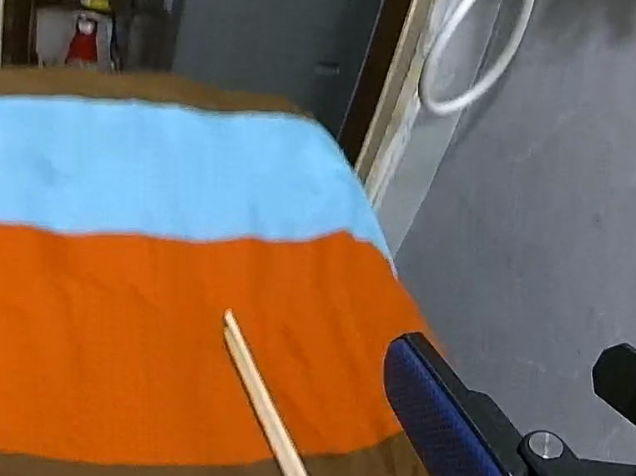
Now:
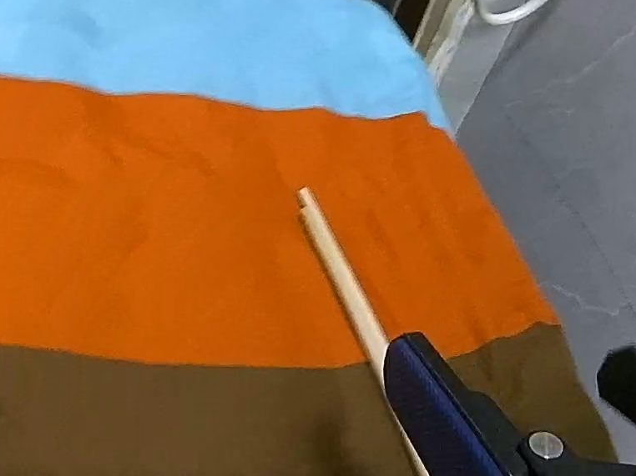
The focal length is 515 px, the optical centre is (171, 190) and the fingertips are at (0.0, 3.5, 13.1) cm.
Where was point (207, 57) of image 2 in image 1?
[149, 194]
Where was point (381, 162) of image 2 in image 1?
[303, 282]
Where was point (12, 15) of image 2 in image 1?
out of view
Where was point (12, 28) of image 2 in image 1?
out of view
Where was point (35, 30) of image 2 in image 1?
out of view
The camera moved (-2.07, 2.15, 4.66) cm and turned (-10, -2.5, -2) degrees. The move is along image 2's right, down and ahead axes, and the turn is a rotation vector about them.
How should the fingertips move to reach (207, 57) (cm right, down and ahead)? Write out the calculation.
Match in image 1: (149, 194)
Lens distortion: too large to triangulate
Depth by eye ~ 30.4 cm
Right of the camera ~ 2.2 cm
Down from the camera ~ -8.0 cm
From the fingertips = (right, down, depth) - fingertips = (2.2, -8.0, 30.4) - (0.0, 3.5, 13.1) = (2.2, -11.5, 17.3) cm
Between the fingers? no
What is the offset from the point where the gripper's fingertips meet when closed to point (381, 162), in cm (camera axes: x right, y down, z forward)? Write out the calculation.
Match in image 1: (303, 282)
Lens distortion: too large to triangulate
Depth by eye ~ 27.0 cm
Right of the camera ~ 11.7 cm
Down from the camera ~ -1.5 cm
From the fingertips = (right, down, depth) - fingertips = (11.7, -1.5, 27.0) - (0.0, 3.5, 13.1) = (11.7, -5.0, 13.9) cm
Between the fingers? no
